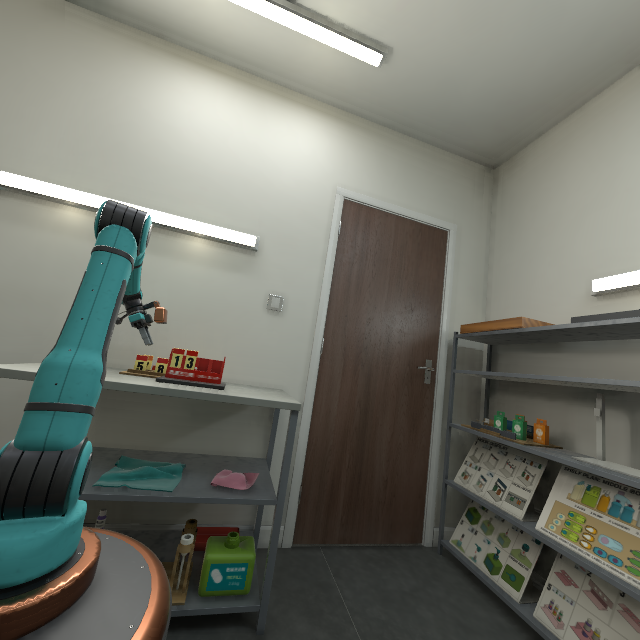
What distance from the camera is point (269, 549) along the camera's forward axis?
1035mm

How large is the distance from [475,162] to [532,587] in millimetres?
2560

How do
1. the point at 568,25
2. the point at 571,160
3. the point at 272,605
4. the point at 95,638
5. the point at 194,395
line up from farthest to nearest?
the point at 571,160 → the point at 568,25 → the point at 272,605 → the point at 194,395 → the point at 95,638

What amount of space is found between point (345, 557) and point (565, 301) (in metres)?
1.758

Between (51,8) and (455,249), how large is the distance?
103.78 inches

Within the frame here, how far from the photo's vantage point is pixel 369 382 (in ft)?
5.690

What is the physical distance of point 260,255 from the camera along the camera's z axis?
1.642 meters

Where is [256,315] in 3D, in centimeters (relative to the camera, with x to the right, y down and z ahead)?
(-34.9, -2.5, 159.7)

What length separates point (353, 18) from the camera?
1405 mm

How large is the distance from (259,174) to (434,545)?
7.904ft

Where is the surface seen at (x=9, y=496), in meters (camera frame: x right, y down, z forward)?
(-0.528, 0.300, 0.493)

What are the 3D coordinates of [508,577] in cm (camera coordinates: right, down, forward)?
(84.8, 115.9, 130.6)

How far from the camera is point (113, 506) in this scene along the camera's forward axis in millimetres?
1320

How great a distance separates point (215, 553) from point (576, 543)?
1330 millimetres

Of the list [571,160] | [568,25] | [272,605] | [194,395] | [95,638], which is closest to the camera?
[95,638]

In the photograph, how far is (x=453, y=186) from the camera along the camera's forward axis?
2.087 meters

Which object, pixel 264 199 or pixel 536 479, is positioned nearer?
pixel 536 479

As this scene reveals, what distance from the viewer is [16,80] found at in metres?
1.414

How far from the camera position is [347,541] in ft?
5.214

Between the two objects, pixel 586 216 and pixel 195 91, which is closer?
pixel 586 216

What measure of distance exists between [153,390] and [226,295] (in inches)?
27.38

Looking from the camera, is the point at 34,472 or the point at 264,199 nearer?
the point at 34,472

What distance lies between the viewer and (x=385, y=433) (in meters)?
1.724
